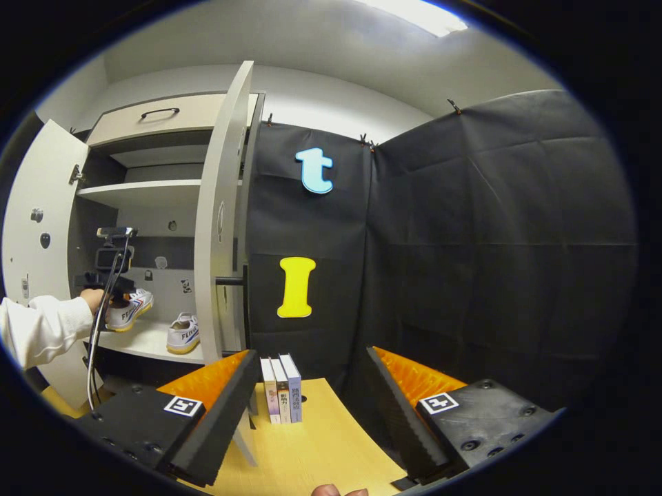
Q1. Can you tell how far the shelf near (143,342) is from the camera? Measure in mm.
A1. 373mm

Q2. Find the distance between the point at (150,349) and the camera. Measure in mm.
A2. 354mm

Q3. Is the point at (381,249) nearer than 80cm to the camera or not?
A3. No

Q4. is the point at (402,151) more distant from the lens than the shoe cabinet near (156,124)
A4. Yes

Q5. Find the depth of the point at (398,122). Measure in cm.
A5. 153.3cm

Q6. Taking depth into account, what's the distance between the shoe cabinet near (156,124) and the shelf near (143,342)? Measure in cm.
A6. 64.4cm

